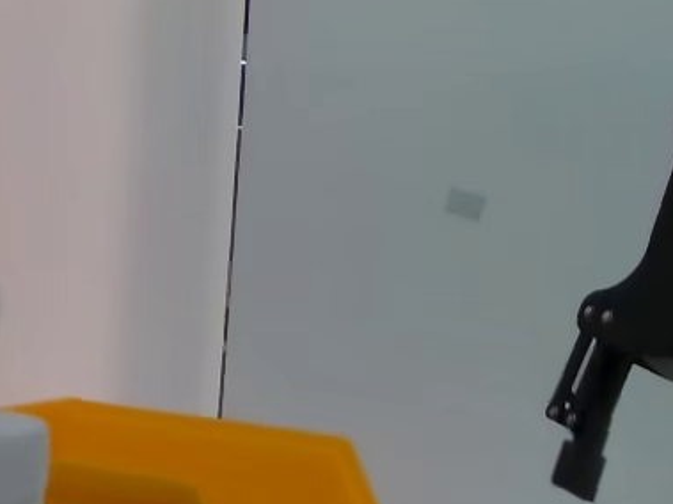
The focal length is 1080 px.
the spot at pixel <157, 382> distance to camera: 81.5 centimetres
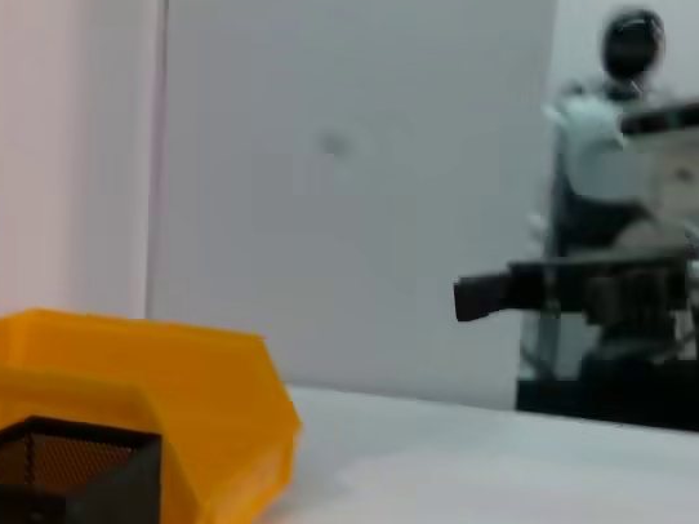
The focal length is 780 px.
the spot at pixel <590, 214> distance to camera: 226.1 centimetres
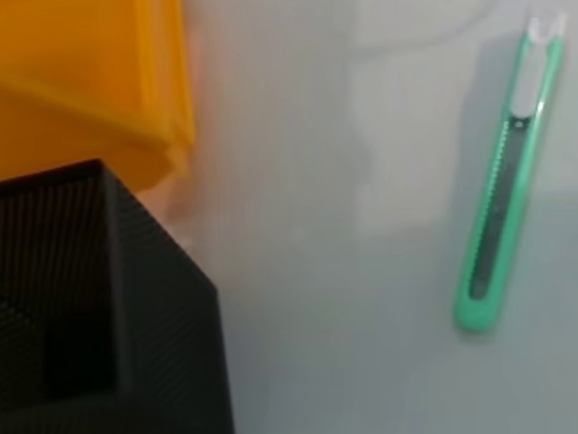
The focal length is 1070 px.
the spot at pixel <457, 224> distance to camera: 39.3 centimetres
